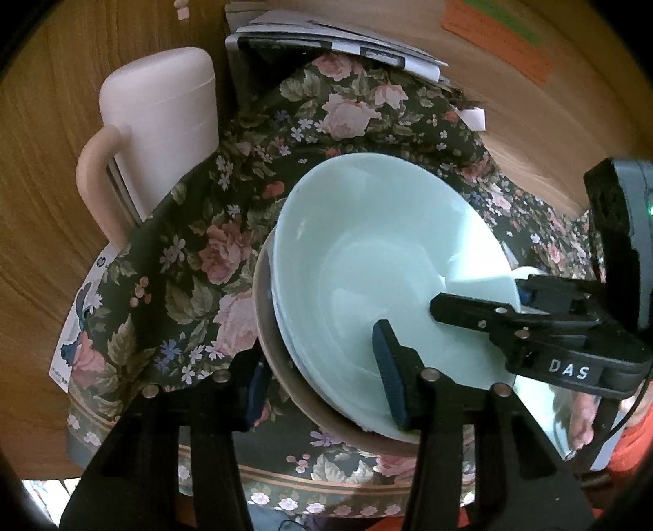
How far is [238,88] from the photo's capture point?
0.800 feet

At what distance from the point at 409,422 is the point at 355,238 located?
10.6cm

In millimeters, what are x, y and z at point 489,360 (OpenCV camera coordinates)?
(94, 56, 115)

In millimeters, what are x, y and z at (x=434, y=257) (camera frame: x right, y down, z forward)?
(73, -4, 159)

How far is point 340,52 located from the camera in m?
0.168

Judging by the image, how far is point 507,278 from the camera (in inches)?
5.11

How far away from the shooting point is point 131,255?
0.338 feet

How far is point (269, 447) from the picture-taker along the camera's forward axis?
113 millimetres

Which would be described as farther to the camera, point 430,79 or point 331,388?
point 430,79

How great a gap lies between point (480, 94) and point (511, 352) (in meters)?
0.404

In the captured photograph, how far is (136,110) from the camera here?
85 millimetres

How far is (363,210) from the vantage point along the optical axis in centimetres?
14.5

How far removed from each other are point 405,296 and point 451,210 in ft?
0.215

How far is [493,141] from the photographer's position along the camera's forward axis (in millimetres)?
339

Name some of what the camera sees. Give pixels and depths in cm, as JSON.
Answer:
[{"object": "brown plate", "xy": [269, 339], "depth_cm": 9.0}, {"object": "pink jug", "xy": [163, 122], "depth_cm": 10.1}]

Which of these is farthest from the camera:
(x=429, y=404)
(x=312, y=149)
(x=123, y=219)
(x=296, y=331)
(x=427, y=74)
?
(x=312, y=149)

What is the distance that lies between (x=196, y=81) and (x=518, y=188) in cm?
53.6

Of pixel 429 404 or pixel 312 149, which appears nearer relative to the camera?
pixel 429 404
